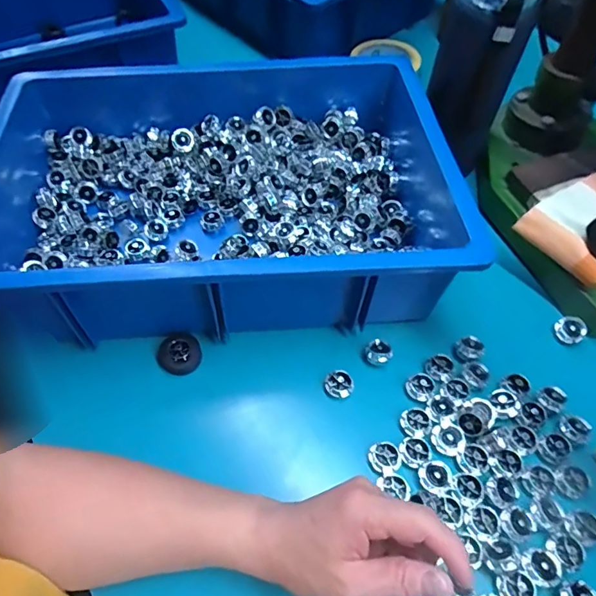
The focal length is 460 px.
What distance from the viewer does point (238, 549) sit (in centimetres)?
28.9

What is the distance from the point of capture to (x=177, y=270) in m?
0.362

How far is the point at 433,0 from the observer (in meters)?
0.870

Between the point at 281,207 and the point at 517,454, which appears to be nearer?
the point at 517,454

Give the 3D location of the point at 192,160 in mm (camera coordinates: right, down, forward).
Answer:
(-133, -171, 581)

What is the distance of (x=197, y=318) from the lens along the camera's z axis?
1.433 ft

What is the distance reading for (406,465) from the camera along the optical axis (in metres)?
0.376

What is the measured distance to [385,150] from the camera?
22.87 inches

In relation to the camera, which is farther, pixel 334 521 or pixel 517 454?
pixel 517 454

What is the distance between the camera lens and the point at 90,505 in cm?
30.1

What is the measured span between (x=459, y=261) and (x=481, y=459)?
0.161 m

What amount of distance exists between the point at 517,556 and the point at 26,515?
1.122ft

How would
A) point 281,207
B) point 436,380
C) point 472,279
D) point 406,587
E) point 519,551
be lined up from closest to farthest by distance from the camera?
1. point 406,587
2. point 519,551
3. point 436,380
4. point 472,279
5. point 281,207

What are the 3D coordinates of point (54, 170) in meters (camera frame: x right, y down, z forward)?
(-0.309, -0.161, 0.578)

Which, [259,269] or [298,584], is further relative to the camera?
[259,269]

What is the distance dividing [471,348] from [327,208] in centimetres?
21.6

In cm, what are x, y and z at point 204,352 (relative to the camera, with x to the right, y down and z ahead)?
(-9.5, 5.5, 45.8)

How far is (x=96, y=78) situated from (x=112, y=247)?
10.30 inches

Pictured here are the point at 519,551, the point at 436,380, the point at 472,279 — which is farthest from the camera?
the point at 472,279

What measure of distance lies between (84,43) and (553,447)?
764 millimetres

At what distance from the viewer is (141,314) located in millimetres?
416

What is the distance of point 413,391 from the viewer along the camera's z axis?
1.382ft

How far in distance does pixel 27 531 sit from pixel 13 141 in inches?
19.27
